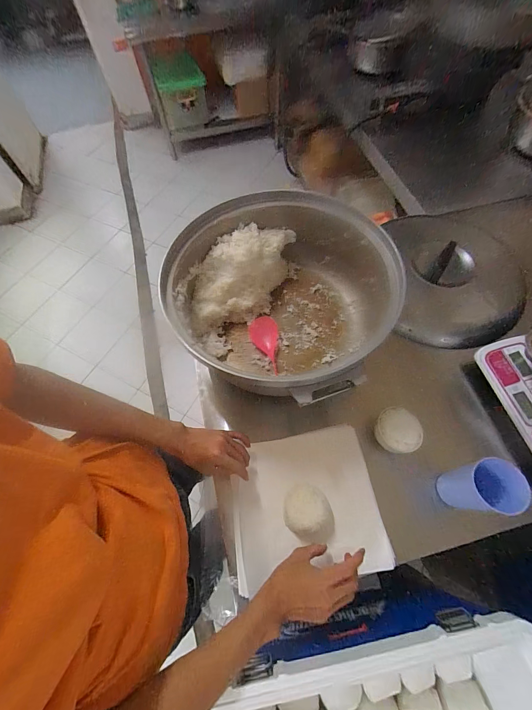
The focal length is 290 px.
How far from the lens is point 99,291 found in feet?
6.627

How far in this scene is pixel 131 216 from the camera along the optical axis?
2164 mm

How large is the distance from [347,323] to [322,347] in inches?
3.63

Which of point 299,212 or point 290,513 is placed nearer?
point 290,513

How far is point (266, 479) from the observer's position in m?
0.592

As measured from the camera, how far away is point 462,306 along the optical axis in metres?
0.730

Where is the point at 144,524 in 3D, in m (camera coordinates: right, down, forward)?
(-0.161, 0.225, 0.392)

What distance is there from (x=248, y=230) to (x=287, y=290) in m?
0.179

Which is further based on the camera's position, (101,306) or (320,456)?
(101,306)

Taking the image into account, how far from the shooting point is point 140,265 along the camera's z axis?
2056 millimetres

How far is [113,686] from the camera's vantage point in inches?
12.25

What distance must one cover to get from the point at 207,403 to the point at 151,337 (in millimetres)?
1278

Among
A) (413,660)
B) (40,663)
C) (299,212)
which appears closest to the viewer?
(40,663)

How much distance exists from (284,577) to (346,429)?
0.961 ft

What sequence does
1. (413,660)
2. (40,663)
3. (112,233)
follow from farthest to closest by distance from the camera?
(112,233) > (413,660) > (40,663)

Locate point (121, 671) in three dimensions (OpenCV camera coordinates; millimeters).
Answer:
(-156, 341, 318)

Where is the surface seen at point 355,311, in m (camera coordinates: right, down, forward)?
(0.223, -0.109, 0.736)

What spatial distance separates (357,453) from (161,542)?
39.8 cm

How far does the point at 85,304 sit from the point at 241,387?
182.8cm

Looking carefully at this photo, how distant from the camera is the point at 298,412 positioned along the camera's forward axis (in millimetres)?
629

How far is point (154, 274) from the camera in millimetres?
2039

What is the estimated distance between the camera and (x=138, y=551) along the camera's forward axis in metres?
0.369
